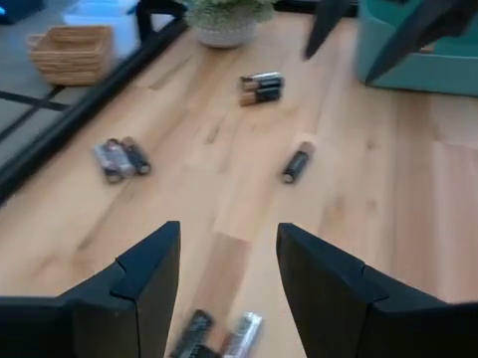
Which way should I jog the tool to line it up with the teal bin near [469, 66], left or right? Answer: right
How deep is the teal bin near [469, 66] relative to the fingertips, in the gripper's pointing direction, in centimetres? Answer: 25.4
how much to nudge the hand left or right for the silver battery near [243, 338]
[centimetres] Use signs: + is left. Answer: -1.5
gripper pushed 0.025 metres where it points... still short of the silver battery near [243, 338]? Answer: Yes
